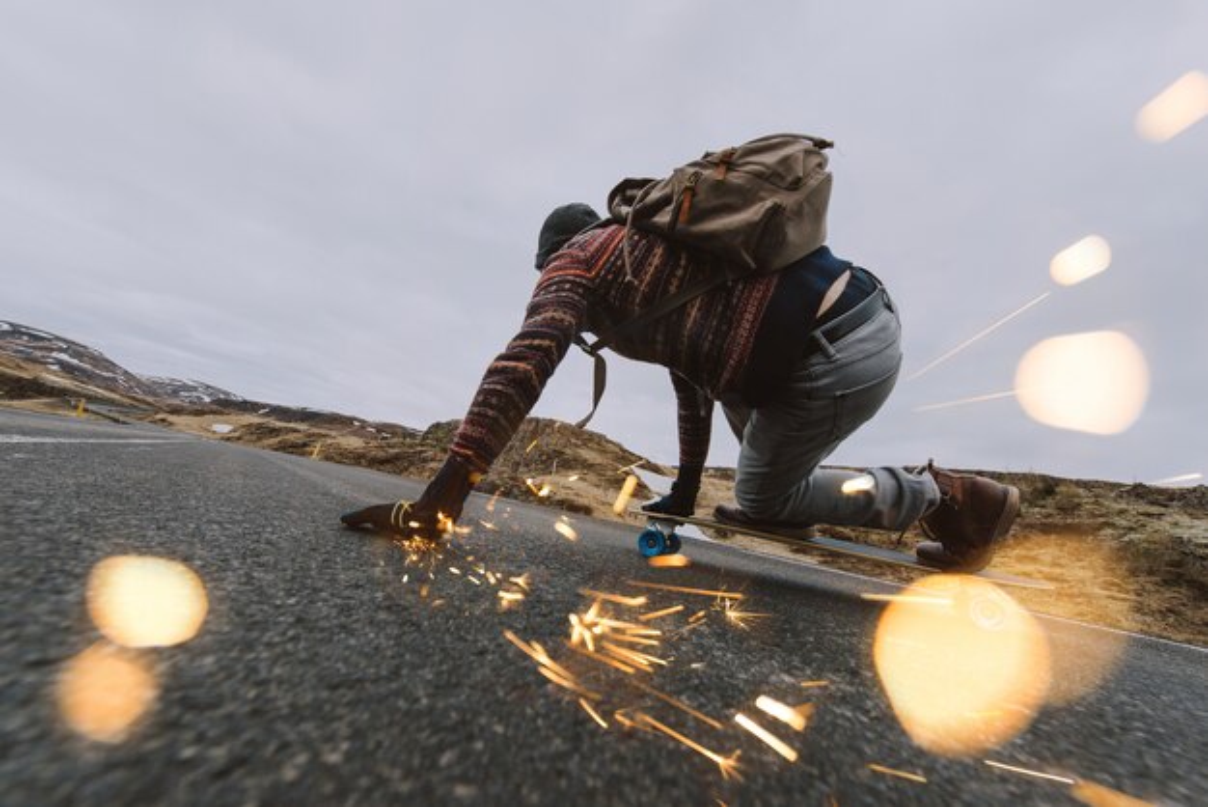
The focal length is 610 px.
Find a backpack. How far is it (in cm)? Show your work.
Position in the image: (726, 221)
Opposite edges: (576, 340), (830, 143)
Size in the image = sqrt((830 - 576)^2 + (340 - 143)^2) = 321 px
Actual size ≈ 58.0 cm
Distance = focal length * actual size / size in the image = 610 * 58.0 / 321 = 110.2 cm
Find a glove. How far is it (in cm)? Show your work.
Position in the image: (423, 510)
Opposite edges: (346, 526), (481, 475)
Size in the image = sqrt((481 - 346)^2 + (526 - 475)^2) = 144 px
Actual size ≈ 23.4 cm
Distance = focal length * actual size / size in the image = 610 * 23.4 / 144 = 99.1 cm
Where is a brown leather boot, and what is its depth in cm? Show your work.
Position in the image: (965, 520)
Opposite edges: (936, 566), (992, 479)
Size in the image = sqrt((992 - 936)^2 + (566 - 479)^2) = 103 px
Actual size ≈ 22.2 cm
Distance = focal length * actual size / size in the image = 610 * 22.2 / 103 = 131.5 cm
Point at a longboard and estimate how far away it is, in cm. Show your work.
Position in the image: (803, 537)
Opposite edges: (633, 510), (1050, 584)
Size in the image = sqrt((1050 - 633)^2 + (584 - 510)^2) = 424 px
Actual size ≈ 105.9 cm
Distance = focal length * actual size / size in the image = 610 * 105.9 / 424 = 152.4 cm
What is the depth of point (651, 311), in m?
1.136
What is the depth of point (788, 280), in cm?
111.5
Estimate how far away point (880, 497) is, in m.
1.286
